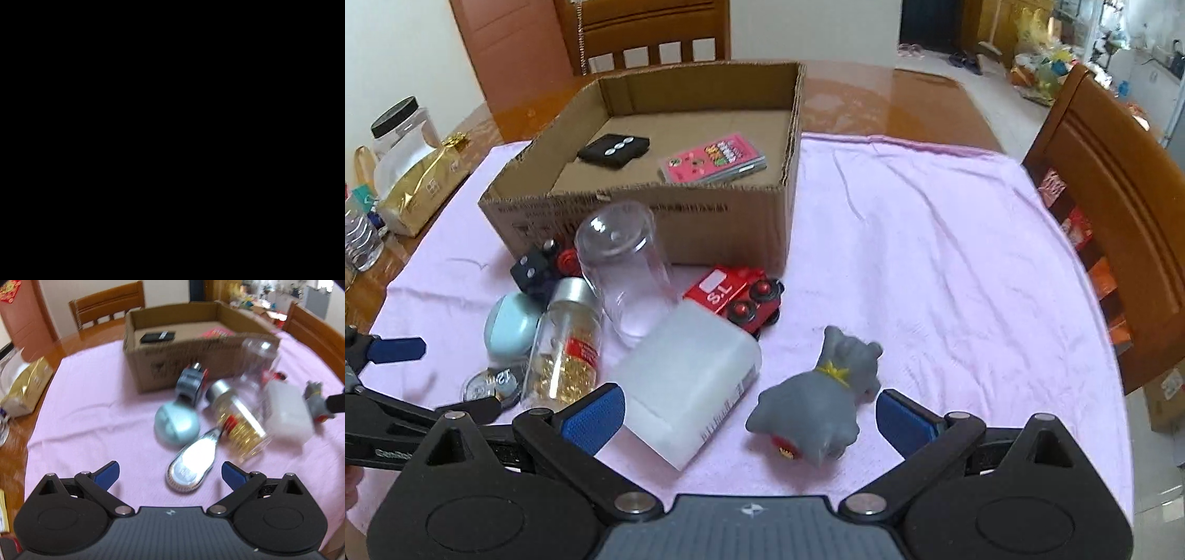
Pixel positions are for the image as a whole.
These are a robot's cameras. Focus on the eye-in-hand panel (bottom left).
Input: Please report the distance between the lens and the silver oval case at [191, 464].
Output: 161 millimeters or so.
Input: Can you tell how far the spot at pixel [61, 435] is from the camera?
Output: Approximately 200 millimeters.
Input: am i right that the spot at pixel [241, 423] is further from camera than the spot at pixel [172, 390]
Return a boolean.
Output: False
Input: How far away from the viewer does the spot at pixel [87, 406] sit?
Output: Roughly 229 millimeters from the viewpoint.
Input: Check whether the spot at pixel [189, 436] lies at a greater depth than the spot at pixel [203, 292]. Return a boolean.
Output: False
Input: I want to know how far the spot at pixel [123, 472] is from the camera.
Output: About 169 millimeters from the camera.
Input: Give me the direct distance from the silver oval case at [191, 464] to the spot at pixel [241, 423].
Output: Approximately 68 millimeters.
